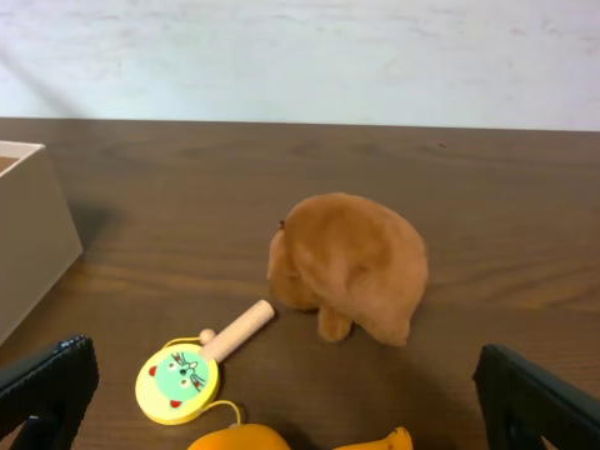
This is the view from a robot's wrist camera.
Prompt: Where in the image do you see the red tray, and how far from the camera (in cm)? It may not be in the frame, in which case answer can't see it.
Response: can't see it

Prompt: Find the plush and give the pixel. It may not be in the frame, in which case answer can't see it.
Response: (351, 265)

